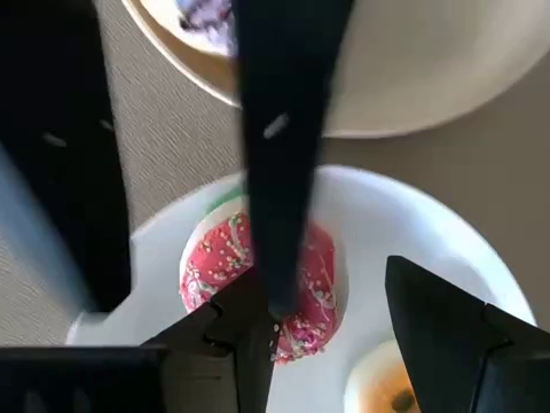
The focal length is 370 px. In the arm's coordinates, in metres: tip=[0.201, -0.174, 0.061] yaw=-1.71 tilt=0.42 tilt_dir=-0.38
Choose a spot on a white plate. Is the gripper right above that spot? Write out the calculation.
White plate: pixel (394, 221)
Where the gripper would land: (341, 275)
Error right in the picture ≈ 0.034 m
Error up in the picture ≈ 0.018 m
Picture right, in the arm's axes = (cos(yaw), sin(yaw)) = (cos(-1.71), sin(-1.71)) = (-0.139, -0.990)
Picture up, in the arm's axes = (-sin(yaw), cos(yaw)) = (0.990, -0.139)
Move = error right · picture right + error up · picture up = 0.034 · (-0.139, -0.990) + 0.018 · (0.990, -0.139) = (0.013, -0.036) m
Goal = tip + move = (0.201, -0.174) + (0.013, -0.036) = (0.214, -0.210) m
Length of the move = √(0.013² + (-0.036)²) = 0.038 m
Lined up (within 0.02 m)? 0.038 ≥ 0.02, so no
